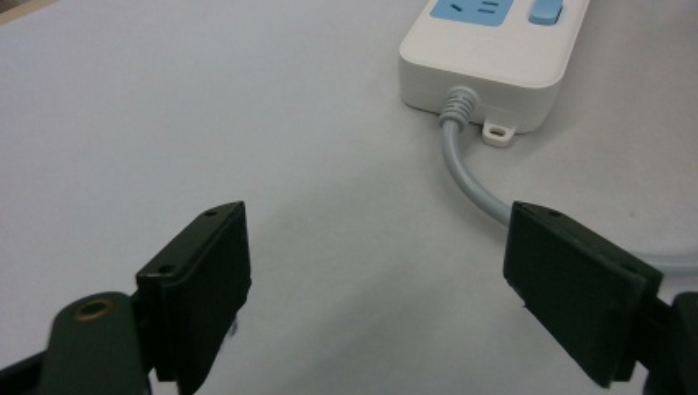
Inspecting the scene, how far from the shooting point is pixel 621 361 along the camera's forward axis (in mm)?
66

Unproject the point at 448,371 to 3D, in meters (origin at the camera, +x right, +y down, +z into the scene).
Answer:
(0.033, 0.058, 0.119)

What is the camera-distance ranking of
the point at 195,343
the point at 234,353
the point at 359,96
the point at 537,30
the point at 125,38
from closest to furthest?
the point at 195,343 → the point at 234,353 → the point at 537,30 → the point at 359,96 → the point at 125,38

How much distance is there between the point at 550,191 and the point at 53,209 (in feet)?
0.79

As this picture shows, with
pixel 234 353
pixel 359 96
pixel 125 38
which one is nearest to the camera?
pixel 234 353

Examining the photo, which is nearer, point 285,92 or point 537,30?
point 537,30

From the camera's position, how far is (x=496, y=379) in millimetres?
115

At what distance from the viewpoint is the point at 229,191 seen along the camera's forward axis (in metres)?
0.17

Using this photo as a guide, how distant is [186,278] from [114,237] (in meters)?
0.13

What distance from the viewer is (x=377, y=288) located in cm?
13.8

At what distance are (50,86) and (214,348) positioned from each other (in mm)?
271

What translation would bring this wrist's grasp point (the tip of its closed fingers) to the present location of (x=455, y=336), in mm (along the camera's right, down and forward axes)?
(27, 41, 11)

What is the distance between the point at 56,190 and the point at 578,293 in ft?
0.79

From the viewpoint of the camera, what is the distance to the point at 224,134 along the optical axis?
0.20 m

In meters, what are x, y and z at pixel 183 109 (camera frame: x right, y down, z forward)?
(-0.099, -0.053, 0.212)

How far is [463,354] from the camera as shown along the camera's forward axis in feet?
0.40

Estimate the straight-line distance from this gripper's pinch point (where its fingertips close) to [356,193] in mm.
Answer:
50

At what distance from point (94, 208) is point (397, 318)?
0.528 ft

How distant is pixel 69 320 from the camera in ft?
0.19

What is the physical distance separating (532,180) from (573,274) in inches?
3.39

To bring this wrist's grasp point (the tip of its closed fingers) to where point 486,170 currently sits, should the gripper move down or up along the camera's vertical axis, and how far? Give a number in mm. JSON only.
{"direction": "up", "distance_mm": 20}

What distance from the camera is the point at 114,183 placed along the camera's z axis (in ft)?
0.62

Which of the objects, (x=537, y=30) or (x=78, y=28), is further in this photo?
(x=78, y=28)

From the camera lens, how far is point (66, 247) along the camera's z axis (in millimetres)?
170

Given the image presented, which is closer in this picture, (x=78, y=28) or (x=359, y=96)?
(x=359, y=96)

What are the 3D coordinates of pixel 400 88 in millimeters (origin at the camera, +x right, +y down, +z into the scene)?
(26, -54, 177)

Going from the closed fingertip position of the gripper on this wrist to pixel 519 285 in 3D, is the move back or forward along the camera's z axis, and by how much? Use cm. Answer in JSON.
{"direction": "back", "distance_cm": 2.2}
